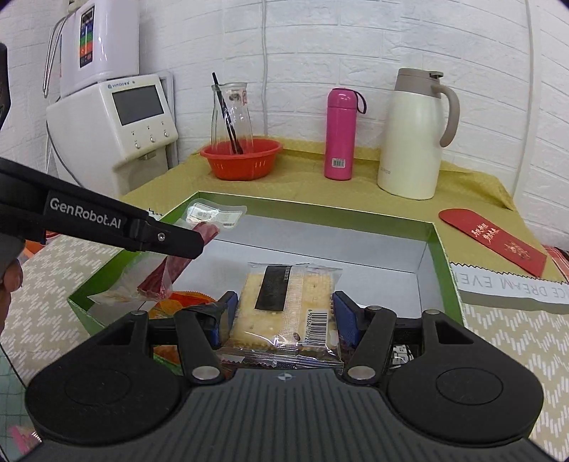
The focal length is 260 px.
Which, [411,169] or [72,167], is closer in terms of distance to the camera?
[411,169]

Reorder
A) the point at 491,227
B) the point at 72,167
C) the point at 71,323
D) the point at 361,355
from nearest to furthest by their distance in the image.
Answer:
the point at 361,355 < the point at 71,323 < the point at 491,227 < the point at 72,167

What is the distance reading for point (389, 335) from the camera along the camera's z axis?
0.240ft

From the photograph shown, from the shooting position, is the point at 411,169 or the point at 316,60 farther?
the point at 316,60

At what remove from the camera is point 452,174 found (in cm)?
51.2

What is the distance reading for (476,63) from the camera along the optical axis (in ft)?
1.253

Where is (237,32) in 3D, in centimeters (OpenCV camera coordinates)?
(-12.0, -49.9, 51.9)

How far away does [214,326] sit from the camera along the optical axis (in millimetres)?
91

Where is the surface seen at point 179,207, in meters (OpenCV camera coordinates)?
(-0.119, -0.027, 0.281)

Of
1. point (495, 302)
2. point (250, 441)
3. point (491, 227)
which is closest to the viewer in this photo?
point (250, 441)

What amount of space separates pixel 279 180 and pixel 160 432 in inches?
20.77

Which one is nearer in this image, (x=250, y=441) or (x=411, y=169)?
(x=250, y=441)

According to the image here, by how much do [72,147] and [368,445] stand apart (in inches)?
34.93

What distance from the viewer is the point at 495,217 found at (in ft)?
1.345

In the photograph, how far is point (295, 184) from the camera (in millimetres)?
518

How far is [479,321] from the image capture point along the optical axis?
208mm

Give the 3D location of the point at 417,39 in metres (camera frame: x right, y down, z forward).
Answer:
(0.287, -0.417, 0.410)

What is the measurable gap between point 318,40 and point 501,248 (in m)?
0.557

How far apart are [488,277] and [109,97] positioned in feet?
2.640

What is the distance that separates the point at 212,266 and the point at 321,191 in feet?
0.910

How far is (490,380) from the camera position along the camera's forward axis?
0.138ft

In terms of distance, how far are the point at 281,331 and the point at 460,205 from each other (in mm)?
494

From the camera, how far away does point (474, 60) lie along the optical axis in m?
0.382
